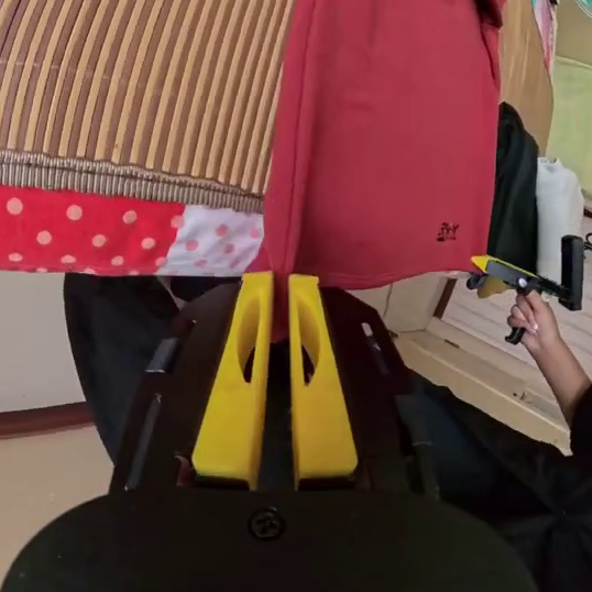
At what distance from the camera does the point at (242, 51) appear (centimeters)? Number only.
13.9
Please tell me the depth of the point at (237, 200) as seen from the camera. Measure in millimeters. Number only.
181
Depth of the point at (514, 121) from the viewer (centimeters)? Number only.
43.1
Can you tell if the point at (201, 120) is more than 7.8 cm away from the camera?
yes
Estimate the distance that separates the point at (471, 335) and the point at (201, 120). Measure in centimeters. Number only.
274.8
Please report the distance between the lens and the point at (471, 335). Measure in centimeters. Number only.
238.5
